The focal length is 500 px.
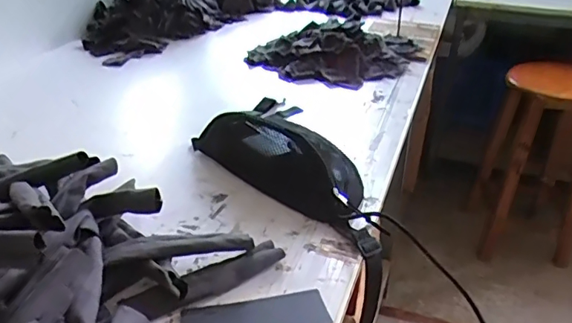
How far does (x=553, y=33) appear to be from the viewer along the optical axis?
1630mm

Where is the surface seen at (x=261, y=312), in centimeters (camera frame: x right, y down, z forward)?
(-2.6, 16.3, 54.5)

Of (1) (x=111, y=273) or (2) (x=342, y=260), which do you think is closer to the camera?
(1) (x=111, y=273)

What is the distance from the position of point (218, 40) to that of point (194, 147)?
613 mm

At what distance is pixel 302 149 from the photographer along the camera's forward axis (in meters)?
0.689

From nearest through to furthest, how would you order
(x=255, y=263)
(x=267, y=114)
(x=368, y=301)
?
(x=255, y=263) → (x=368, y=301) → (x=267, y=114)

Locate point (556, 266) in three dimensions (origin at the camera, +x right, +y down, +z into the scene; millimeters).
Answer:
(916, 355, 1695)

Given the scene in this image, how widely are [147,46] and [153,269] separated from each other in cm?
83.9

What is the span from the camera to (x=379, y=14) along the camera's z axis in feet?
4.828

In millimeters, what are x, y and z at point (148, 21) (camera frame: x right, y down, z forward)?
(-336, -344, 1230)

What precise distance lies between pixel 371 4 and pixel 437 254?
925mm

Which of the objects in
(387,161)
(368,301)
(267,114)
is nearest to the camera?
(368,301)

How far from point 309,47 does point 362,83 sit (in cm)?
15.2

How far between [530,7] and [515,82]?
0.732ft

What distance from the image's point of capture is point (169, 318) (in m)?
0.518

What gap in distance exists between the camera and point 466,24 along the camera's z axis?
5.474 ft

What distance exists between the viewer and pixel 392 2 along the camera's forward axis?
4.927 feet

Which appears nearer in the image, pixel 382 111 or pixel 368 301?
pixel 368 301

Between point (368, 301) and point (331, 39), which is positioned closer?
point (368, 301)

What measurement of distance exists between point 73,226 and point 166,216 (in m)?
0.141

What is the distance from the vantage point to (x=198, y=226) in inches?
25.64

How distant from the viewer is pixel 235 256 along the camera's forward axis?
583 mm

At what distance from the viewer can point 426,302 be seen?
1.599 metres
